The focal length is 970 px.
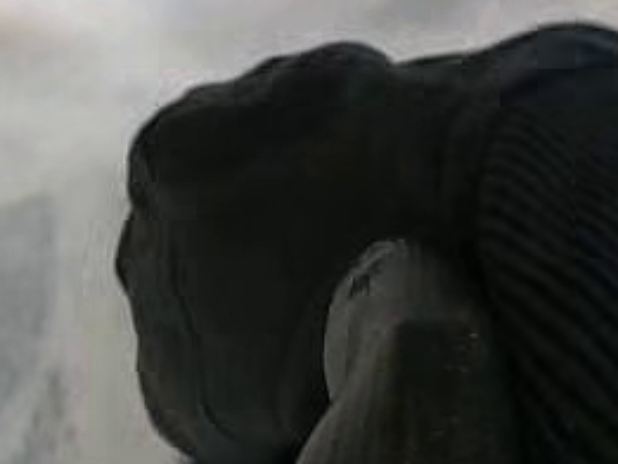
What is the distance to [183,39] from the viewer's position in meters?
0.769

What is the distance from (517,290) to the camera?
0.229ft

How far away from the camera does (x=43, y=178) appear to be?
73.8 cm

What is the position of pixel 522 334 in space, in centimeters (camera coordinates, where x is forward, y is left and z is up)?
(6.7, -1.5, -0.7)

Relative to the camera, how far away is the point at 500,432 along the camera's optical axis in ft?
0.202

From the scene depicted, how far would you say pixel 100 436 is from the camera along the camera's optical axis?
2.320 ft

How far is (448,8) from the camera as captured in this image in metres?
0.807

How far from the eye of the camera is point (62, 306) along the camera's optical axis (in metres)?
0.723

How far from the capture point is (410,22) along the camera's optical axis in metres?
0.799

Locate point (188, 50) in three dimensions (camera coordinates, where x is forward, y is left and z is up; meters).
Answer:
(0.768, 0.093, 0.143)

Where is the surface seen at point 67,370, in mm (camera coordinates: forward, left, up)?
(714, 171, -99)

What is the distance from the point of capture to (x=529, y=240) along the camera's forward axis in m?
0.072
